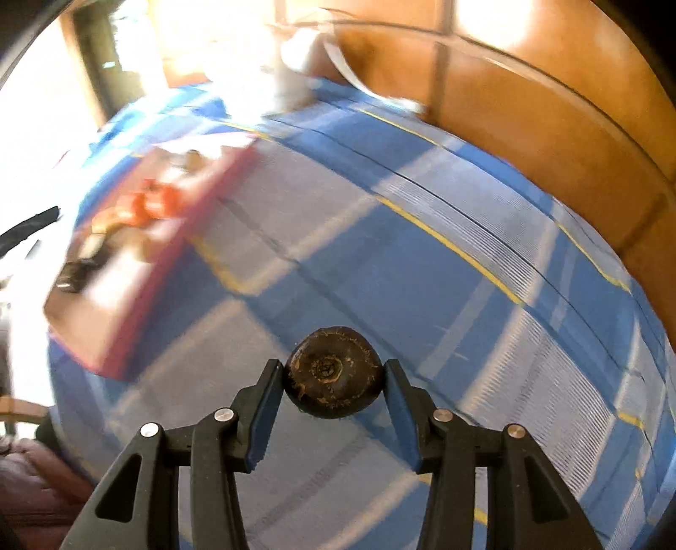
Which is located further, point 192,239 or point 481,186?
point 481,186

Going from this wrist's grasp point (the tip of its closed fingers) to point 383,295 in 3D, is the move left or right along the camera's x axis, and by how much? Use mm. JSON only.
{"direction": "right", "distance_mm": 37}

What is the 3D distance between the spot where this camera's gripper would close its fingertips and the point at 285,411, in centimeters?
5.4

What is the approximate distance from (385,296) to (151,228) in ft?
0.841

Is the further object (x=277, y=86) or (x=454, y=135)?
(x=454, y=135)

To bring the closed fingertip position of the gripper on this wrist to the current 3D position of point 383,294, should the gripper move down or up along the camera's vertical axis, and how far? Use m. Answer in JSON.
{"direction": "up", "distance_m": 0.037}

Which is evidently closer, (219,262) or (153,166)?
(219,262)

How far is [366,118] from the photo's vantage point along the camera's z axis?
32.7 cm

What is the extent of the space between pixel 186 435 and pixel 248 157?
291 millimetres

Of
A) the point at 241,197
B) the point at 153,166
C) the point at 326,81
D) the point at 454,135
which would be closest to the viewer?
the point at 241,197

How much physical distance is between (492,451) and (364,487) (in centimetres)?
10.0

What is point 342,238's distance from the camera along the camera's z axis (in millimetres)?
218

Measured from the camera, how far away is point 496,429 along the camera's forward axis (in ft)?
0.454

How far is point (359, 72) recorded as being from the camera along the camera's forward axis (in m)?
0.356

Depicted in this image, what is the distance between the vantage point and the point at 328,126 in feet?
1.025

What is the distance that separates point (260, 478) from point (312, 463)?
3.6 cm

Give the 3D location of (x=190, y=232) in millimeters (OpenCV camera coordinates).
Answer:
(-132, -58, 211)

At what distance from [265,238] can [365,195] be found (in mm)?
107

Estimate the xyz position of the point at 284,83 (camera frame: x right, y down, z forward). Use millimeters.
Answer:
(-73, -325, 298)

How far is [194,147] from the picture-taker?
0.290 meters

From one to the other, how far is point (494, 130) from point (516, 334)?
318 mm

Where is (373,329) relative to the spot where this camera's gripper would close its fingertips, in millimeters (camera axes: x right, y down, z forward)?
(28, -12, 51)

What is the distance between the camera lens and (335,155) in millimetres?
275

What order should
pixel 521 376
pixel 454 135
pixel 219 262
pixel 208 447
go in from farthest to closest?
pixel 454 135 > pixel 219 262 > pixel 521 376 > pixel 208 447

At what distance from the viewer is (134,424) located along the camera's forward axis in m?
0.139

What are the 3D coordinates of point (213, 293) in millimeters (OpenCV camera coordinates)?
(-95, -1, 193)

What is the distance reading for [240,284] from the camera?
0.197 meters
